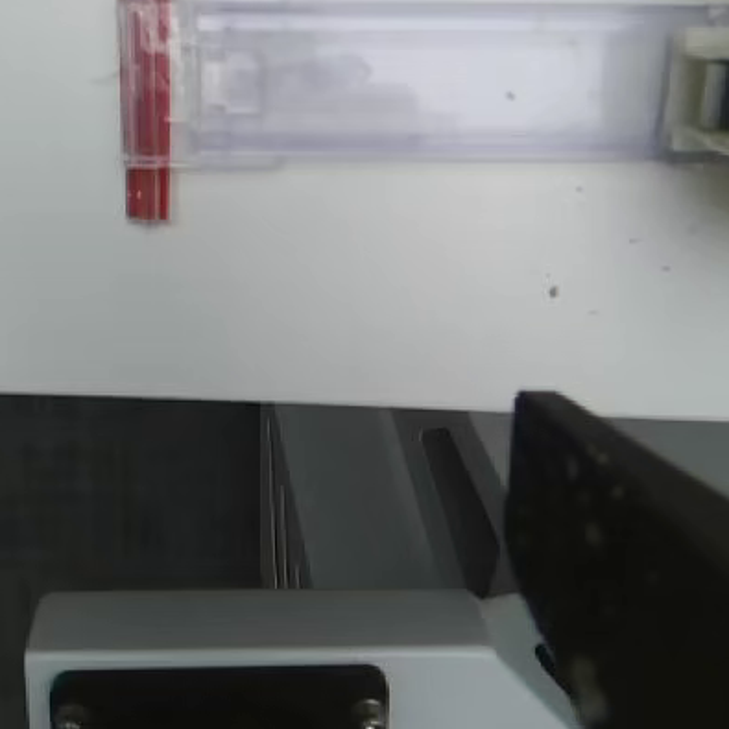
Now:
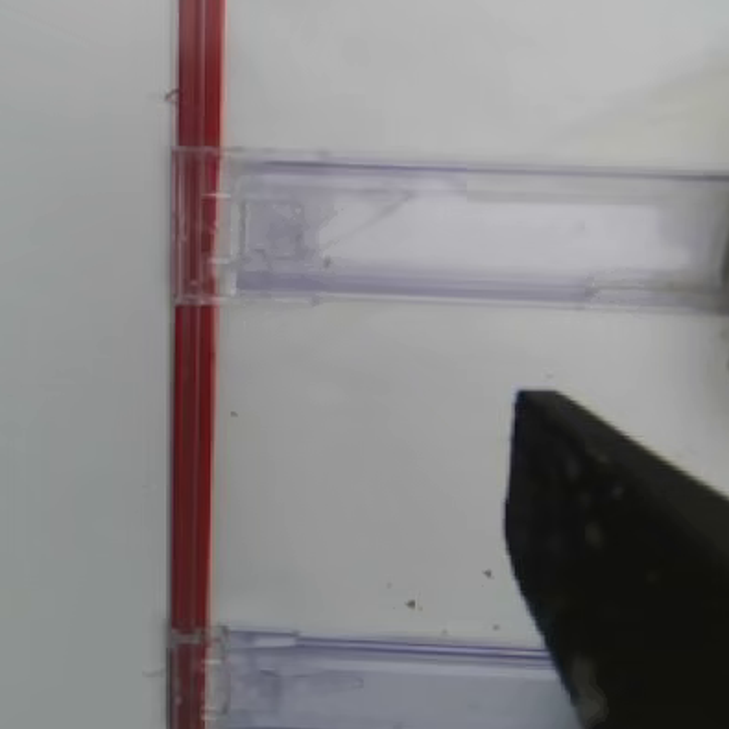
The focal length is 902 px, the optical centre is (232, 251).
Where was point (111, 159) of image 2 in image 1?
out of view
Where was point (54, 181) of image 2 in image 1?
out of view
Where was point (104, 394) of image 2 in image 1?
out of view
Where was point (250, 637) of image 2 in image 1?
[225, 13]
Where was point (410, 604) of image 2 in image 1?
out of view
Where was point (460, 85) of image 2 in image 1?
out of view
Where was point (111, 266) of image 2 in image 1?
out of view
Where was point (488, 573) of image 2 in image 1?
out of view
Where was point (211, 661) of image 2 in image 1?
[176, 53]
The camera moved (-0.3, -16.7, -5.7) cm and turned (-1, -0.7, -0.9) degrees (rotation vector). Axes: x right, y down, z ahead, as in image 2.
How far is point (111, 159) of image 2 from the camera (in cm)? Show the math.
Match in image 1: out of view, so can't triangulate
Estimated depth ≈ 21.7 cm
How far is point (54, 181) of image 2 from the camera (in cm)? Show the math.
Match in image 1: out of view, so can't triangulate
Estimated depth ≈ 21.9 cm
